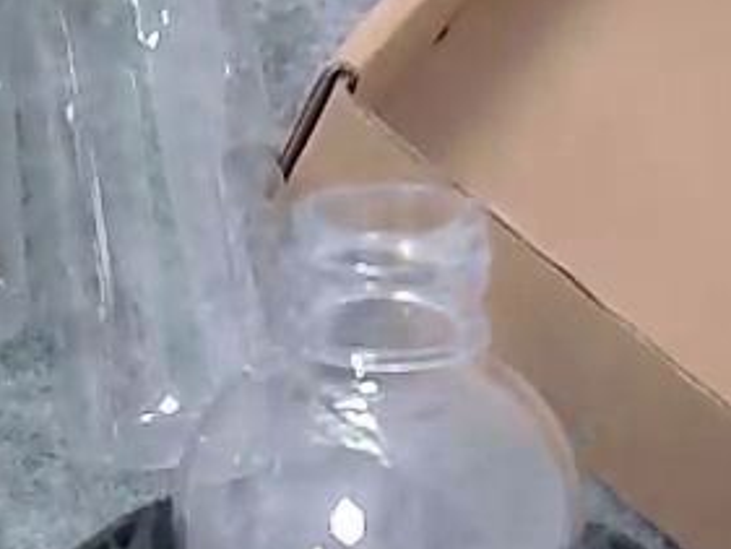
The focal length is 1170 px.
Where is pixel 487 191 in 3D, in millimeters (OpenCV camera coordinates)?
(26, -18, 251)

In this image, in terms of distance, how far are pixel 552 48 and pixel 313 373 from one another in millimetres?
161

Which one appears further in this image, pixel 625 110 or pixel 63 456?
pixel 625 110

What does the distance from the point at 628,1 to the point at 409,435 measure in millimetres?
183

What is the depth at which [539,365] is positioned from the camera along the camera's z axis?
20.4 cm

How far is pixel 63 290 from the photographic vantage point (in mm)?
217

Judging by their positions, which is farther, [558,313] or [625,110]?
[625,110]

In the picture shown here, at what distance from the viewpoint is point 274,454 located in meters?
0.127

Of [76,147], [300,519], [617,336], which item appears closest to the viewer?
[300,519]

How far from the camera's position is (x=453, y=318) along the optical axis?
5.18 inches

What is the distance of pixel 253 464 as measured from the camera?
127 mm

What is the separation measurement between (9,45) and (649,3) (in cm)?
14.5

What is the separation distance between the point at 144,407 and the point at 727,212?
0.451 ft

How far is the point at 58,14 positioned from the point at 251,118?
0.142 feet

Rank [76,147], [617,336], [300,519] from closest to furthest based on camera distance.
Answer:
[300,519] → [617,336] → [76,147]

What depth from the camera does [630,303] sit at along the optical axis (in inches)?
9.87

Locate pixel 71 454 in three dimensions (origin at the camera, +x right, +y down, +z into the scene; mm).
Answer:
(-52, 32, 206)

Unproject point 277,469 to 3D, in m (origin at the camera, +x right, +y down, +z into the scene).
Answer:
(-0.010, 0.021, 0.126)

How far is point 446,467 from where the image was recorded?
12.5 centimetres

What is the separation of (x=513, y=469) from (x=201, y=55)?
0.464 ft

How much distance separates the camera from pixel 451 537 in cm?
12.2

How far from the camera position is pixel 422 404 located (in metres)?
0.129

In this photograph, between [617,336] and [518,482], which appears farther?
[617,336]
